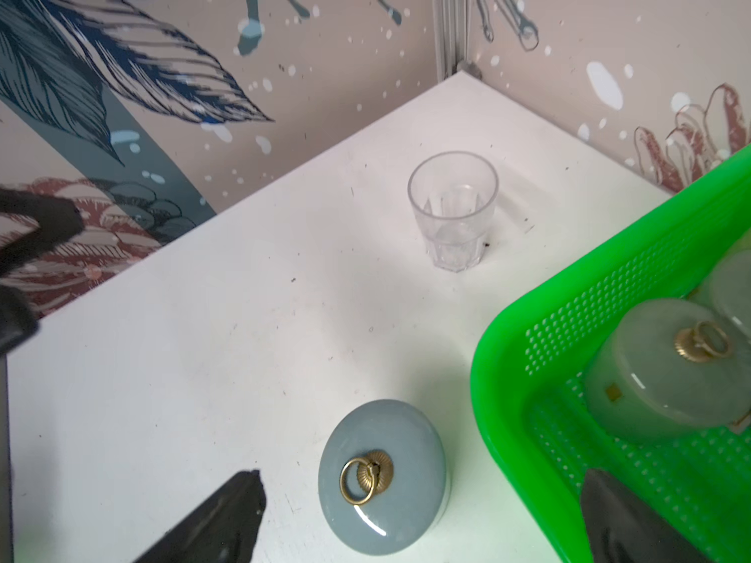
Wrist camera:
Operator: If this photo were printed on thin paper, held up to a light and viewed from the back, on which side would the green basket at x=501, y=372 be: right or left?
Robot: left
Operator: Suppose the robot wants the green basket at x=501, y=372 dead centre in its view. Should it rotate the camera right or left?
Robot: right
